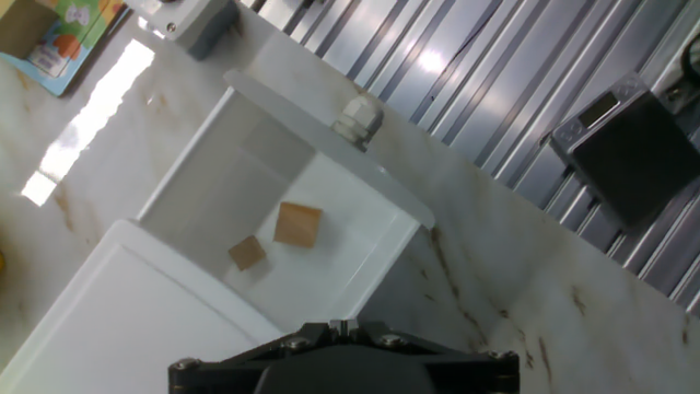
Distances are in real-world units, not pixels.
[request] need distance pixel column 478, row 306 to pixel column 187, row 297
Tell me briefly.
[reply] It comes to 30.8 cm.
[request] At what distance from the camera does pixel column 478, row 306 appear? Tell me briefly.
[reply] The camera is 50.3 cm from pixel column 478, row 306.
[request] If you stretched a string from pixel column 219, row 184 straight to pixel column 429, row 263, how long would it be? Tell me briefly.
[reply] Looks like 22.7 cm.
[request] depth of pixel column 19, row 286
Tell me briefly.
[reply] The camera is 50.1 cm from pixel column 19, row 286.
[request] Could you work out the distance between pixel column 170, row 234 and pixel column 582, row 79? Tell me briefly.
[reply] It's about 42.1 cm.
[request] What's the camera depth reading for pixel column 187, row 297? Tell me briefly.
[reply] Roughly 30.3 cm from the viewpoint.
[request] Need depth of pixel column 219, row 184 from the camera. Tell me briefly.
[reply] I'd estimate 39.5 cm.
